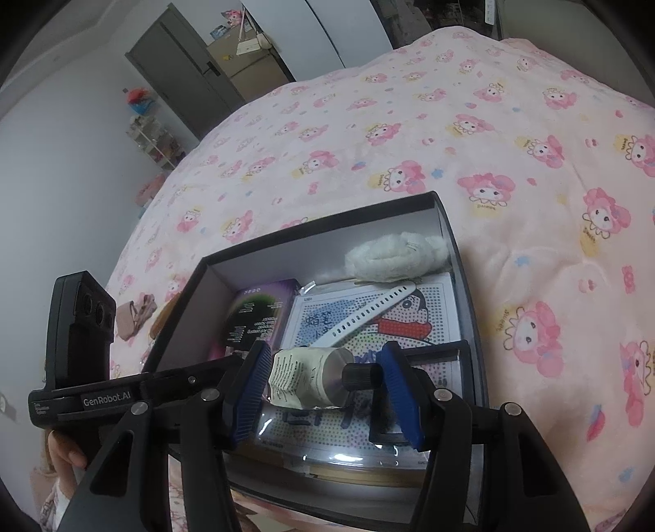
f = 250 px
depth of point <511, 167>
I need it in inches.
10.5in
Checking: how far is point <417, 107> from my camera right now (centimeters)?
44.4cm
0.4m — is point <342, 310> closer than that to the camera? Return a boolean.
true
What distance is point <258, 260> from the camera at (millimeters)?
292mm
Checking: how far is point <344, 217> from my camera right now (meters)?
0.235m
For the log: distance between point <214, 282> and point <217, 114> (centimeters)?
274.6cm
